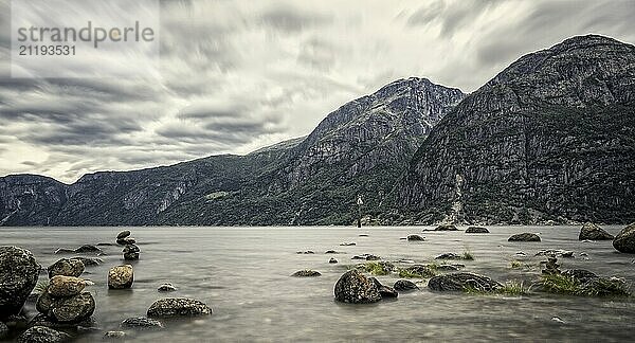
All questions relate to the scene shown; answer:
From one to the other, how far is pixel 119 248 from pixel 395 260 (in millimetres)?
52956

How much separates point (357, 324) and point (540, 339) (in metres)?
5.96

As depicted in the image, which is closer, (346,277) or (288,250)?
(346,277)

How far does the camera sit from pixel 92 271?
35531 millimetres

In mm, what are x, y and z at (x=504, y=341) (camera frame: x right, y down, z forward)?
(5657, 5144, 13164)

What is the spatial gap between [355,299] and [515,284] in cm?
909

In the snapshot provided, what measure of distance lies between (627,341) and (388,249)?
50.5 m

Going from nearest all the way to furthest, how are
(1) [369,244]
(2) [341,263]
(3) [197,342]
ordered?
(3) [197,342] < (2) [341,263] < (1) [369,244]

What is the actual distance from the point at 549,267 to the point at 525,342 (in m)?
17.1

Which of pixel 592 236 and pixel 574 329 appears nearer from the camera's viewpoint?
pixel 574 329

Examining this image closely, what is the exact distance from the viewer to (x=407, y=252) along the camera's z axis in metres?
55.4

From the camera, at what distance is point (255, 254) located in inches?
2239

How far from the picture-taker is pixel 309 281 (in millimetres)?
28766

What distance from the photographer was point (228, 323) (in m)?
16.6

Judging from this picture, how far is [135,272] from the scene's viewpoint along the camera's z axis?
117 feet

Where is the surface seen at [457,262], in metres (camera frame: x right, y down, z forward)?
(13.03, 8.40, 40.38)

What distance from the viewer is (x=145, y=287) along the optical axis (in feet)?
87.2

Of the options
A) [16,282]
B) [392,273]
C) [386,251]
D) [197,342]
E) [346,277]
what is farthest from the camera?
[386,251]

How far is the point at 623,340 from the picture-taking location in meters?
12.8

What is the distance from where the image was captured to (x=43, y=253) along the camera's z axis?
62.3 m

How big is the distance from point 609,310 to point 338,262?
27.2 m

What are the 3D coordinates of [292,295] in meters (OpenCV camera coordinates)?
(-1.33, 6.66, 23.28)

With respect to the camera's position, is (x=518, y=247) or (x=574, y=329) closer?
(x=574, y=329)
